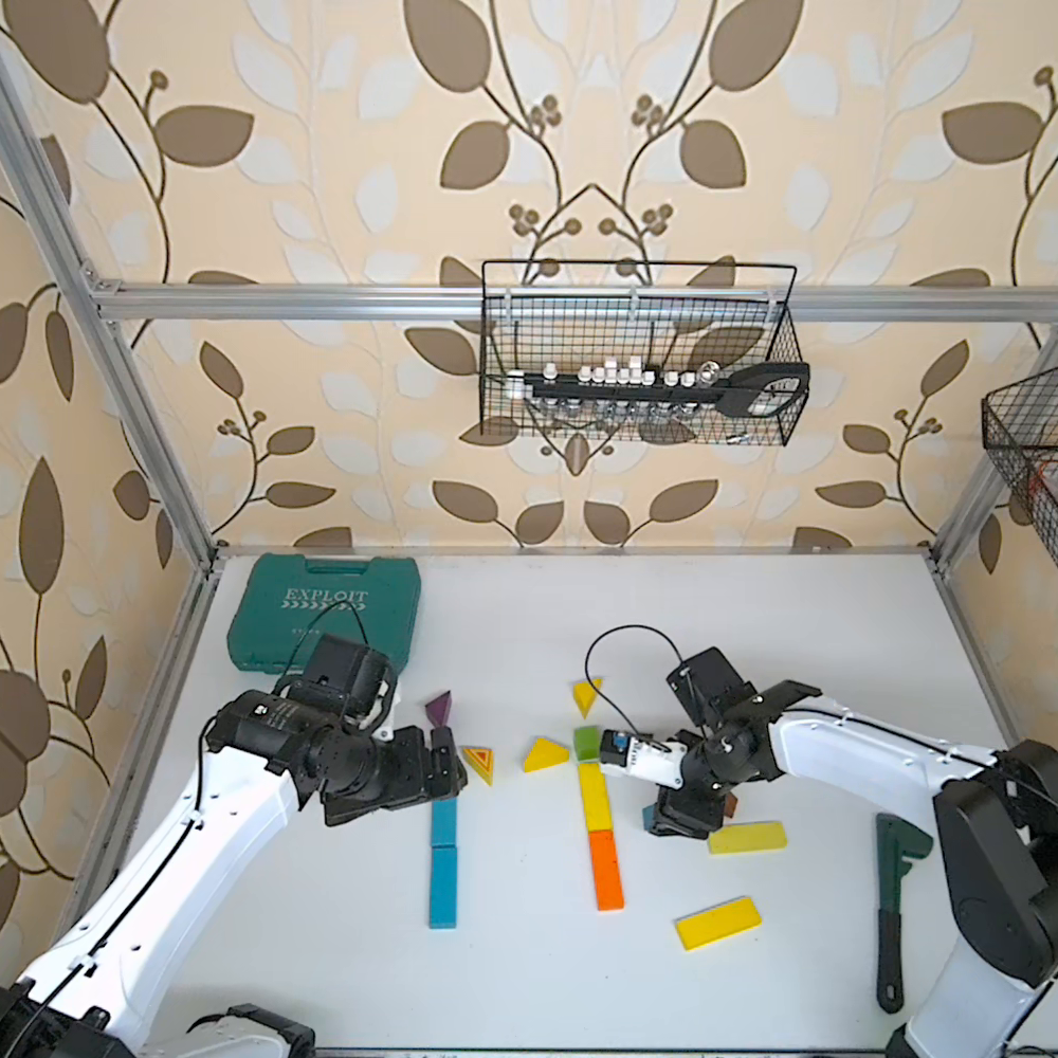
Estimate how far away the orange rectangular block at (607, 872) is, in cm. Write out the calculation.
Physical size: about 9.4 cm
Edges: (600, 830), (614, 914)
Size in the image = sqrt((614 - 600)^2 + (914 - 830)^2) = 85 px
Focal length: about 780 px
Distance from the camera = focal length * physical size / size in the image = 780 * 9.4 / 85 = 86.3 cm
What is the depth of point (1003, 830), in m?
0.49
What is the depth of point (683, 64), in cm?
76.8
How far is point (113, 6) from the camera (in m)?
0.74
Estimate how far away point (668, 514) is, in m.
1.21
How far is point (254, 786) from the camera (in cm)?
50.6
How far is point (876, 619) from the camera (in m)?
1.14
